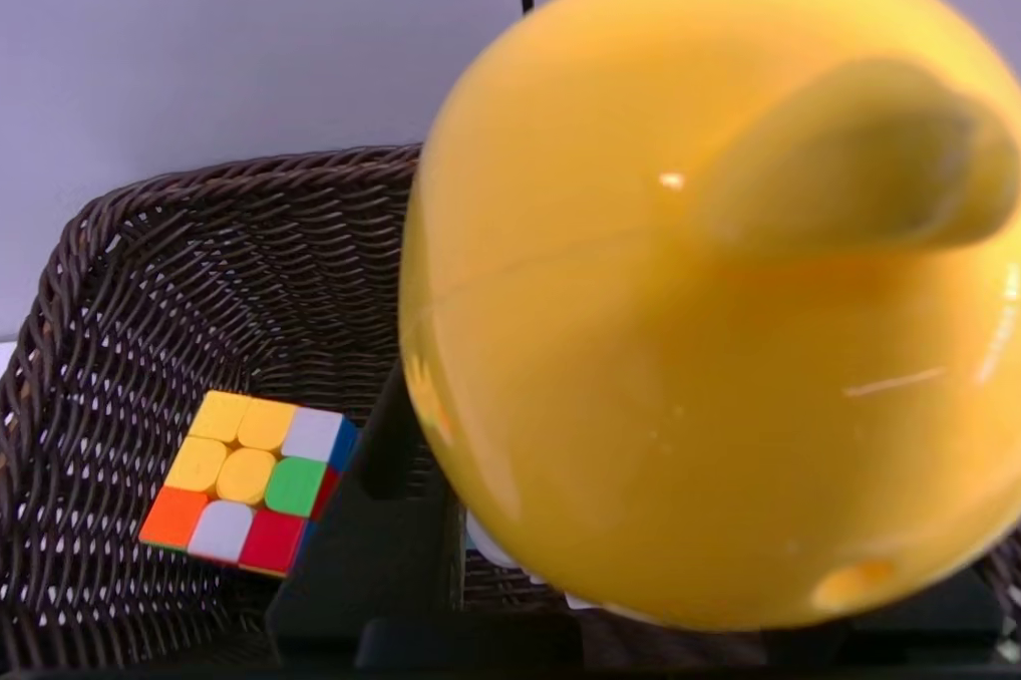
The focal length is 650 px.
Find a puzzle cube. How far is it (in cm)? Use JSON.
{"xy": [245, 480], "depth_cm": 21.8}
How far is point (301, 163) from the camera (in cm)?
24.4
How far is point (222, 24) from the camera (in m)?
0.206
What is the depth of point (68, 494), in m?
0.212
